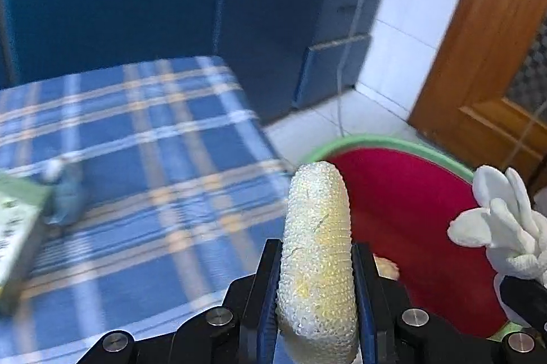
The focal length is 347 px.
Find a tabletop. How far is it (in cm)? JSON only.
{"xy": [132, 170], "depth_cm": 23.0}
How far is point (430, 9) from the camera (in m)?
1.16
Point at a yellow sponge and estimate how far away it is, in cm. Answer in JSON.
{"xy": [316, 272], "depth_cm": 9.3}
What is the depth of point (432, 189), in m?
0.39
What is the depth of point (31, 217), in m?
0.15
